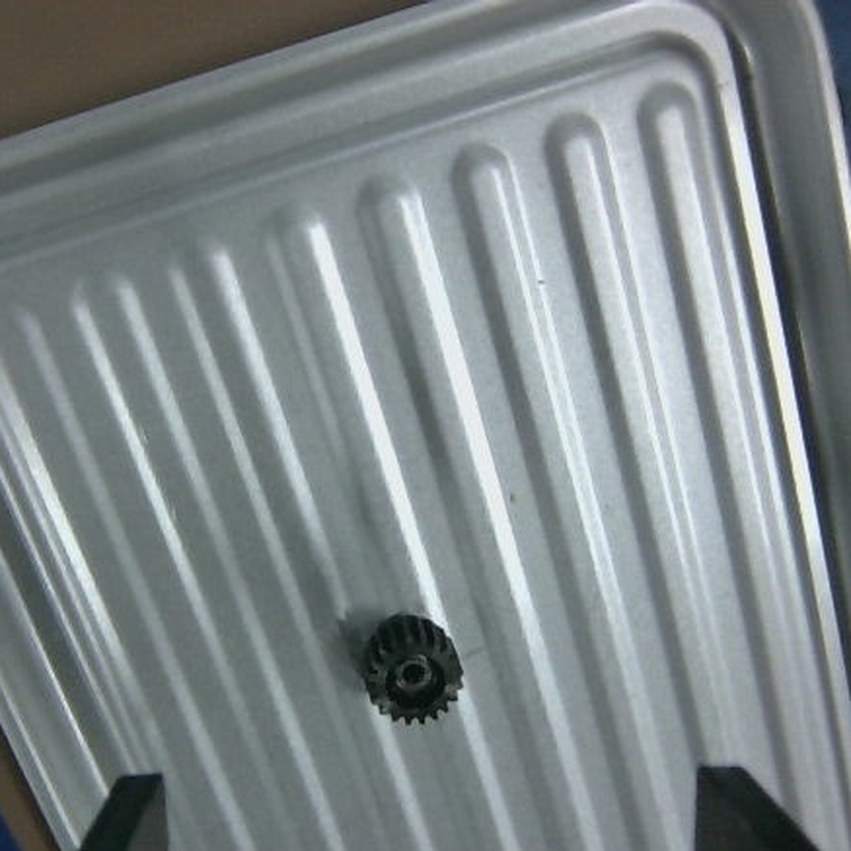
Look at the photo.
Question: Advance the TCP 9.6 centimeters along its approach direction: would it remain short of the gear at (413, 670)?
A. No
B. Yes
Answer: A

